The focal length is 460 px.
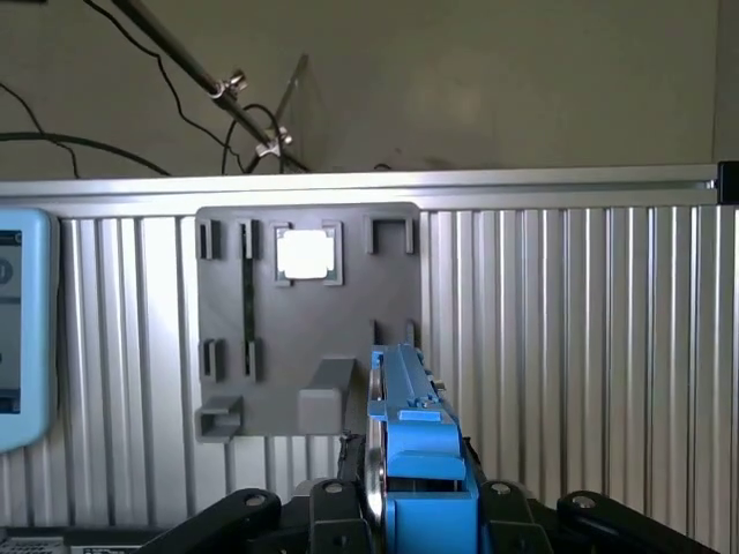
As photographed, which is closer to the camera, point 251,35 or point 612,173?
point 612,173

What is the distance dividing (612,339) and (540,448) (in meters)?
0.122

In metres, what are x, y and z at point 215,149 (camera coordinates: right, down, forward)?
(-0.431, -0.374, 1.274)

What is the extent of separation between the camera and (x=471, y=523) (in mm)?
94

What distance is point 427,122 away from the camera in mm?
1250

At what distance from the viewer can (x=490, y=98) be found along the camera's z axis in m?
1.247

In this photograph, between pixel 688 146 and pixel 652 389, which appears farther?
pixel 688 146

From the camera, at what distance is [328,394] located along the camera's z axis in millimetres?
286

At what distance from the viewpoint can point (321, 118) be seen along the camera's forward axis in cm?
125.6

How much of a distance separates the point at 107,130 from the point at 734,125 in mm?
1710

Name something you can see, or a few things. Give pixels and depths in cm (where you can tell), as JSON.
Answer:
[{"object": "blue plastic bracket", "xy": [404, 398]}, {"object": "flat grey plastic fixture plate", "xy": [305, 334], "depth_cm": 42.1}, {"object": "flat rectangular silver-grey metal disk", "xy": [375, 462]}, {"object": "small square silver CPU chip", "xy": [308, 255], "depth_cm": 40.3}, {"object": "ribbed aluminium table", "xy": [555, 346], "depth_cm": 42.3}]

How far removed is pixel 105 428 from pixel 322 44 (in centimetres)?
115.3

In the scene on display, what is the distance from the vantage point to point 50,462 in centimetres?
44.1

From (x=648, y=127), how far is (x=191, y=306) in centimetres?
131.6

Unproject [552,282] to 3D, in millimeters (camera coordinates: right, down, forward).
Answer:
(171, 0, 421)

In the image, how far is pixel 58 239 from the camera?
0.414 metres

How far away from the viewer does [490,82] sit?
1.247 metres
